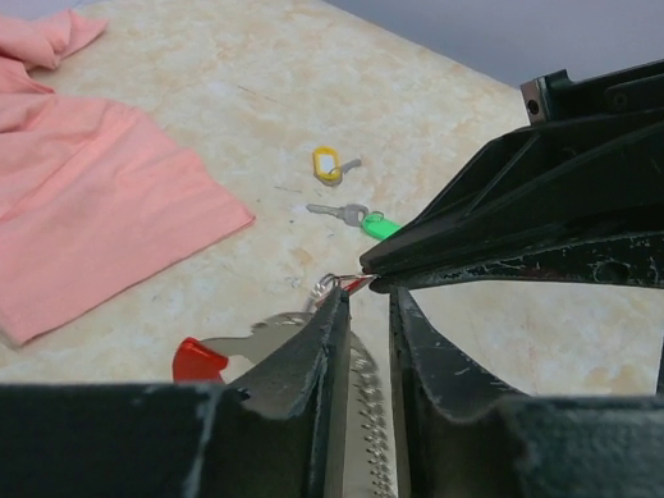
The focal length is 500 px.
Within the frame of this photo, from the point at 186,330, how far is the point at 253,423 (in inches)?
11.89

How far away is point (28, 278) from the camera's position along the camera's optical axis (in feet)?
1.08

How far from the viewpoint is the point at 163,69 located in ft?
1.75

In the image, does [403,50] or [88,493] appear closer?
[88,493]

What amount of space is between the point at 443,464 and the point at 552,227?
4.34 inches

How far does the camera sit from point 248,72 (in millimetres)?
557

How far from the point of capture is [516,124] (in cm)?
57.8

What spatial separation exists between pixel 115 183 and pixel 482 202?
323mm

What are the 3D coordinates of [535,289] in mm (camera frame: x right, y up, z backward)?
(168, -34, -403)

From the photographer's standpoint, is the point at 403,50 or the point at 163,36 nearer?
the point at 163,36

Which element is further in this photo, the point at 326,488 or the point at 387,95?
the point at 387,95

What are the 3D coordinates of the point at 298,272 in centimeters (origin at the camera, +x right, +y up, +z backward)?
(-2.4, -1.7, -37.8)

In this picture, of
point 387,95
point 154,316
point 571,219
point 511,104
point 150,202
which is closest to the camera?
point 571,219

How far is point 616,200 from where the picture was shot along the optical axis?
0.13 m

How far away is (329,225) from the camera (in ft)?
1.36

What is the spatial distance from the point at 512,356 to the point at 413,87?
36.4 centimetres

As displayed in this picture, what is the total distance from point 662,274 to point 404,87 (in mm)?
499

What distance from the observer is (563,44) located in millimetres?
637

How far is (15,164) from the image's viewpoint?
38.2 centimetres

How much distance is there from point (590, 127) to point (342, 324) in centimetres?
10.3

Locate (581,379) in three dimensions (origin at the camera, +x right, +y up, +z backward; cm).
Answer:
(18.1, -9.5, -35.1)

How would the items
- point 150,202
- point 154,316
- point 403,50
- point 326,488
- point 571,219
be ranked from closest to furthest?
point 326,488
point 571,219
point 154,316
point 150,202
point 403,50

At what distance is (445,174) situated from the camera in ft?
1.60
